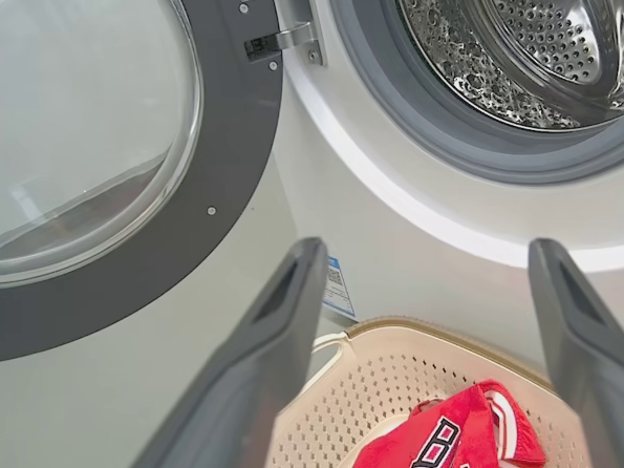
Query: distance camera the spot at pixel (208, 318)
Result: 0.833 meters
Query: How far from the spot at pixel (438, 171) is the spot at pixel (511, 170)?
Result: 0.077 meters
Query: Between the spot at pixel (511, 170) and the spot at pixel (338, 346), which is nearer the lens?
Result: the spot at pixel (511, 170)
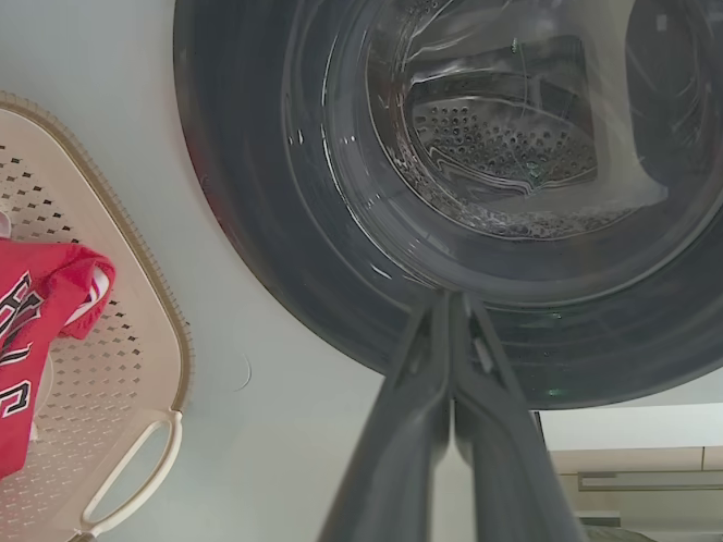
Query: distance camera the spot at pixel (592, 11)
Result: 0.316 meters
Query: How far from the spot at pixel (276, 344) is the spot at pixel (75, 522)?
Result: 0.188 meters
Query: Between the spot at pixel (190, 85) and the spot at pixel (588, 393), which is nearer the lens?
Result: the spot at pixel (190, 85)
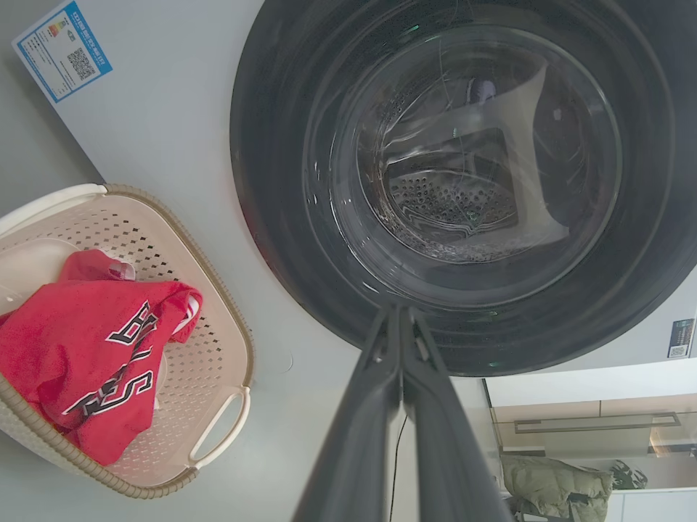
Query: distance camera the spot at pixel (114, 360)
Result: 0.366 meters
Query: How far from the spot at pixel (107, 146) is the door at (277, 218)?
Result: 0.193 meters
